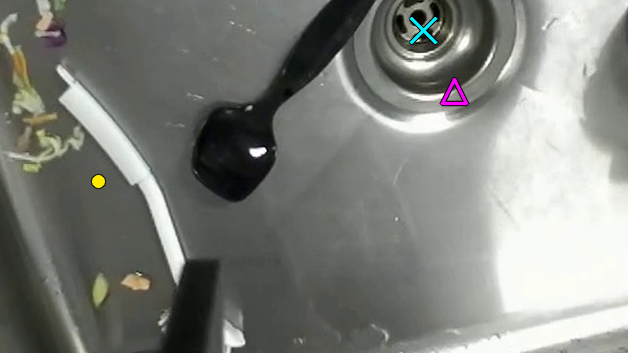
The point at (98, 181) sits fifty-nine centimetres from the camera.
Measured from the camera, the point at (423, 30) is fifty-nine centimetres away.
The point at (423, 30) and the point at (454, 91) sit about five centimetres from each other.
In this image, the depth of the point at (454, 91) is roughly sixty-one centimetres.
